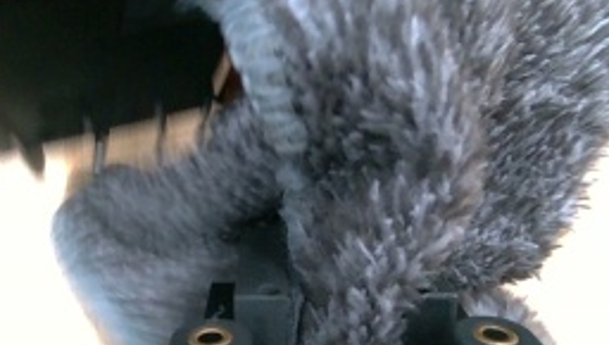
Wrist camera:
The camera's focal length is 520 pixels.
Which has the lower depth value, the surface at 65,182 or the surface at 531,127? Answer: the surface at 531,127
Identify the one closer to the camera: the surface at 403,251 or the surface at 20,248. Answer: the surface at 403,251
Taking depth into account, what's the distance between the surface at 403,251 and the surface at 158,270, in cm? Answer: 4.3 cm
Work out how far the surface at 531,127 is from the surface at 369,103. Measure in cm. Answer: 3.0 cm
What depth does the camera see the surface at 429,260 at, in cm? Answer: 7.5 cm
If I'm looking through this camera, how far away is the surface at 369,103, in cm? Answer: 7.3 cm
